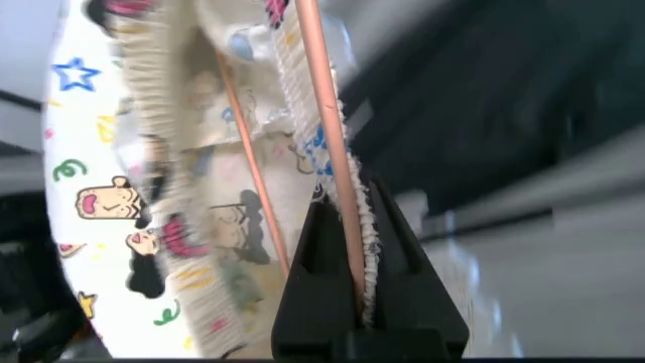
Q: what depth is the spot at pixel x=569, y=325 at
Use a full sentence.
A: The range from the camera to the spot at pixel x=569, y=325 is 1119 mm.
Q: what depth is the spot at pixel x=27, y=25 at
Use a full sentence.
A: The range from the camera to the spot at pixel x=27, y=25 is 899 mm.
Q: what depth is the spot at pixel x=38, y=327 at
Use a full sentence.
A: The range from the camera to the spot at pixel x=38, y=327 is 586 mm.
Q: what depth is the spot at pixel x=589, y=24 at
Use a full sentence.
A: The range from the camera to the spot at pixel x=589, y=24 is 376 mm.
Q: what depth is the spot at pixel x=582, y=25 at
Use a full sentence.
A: The range from the camera to the spot at pixel x=582, y=25 is 381 mm.
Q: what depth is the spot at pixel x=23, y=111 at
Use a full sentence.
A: The range from the camera to the spot at pixel x=23, y=111 is 836 mm.
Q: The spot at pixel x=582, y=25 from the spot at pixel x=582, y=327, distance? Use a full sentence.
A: The estimated distance from the spot at pixel x=582, y=327 to the spot at pixel x=582, y=25 is 1141 mm.
